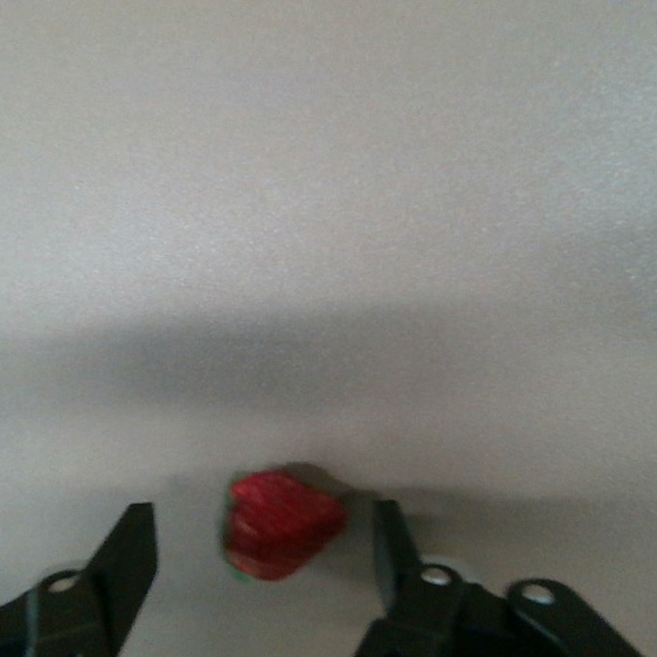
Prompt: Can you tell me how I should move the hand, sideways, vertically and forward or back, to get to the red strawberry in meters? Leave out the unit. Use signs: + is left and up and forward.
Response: (-0.007, 0.005, -0.009)

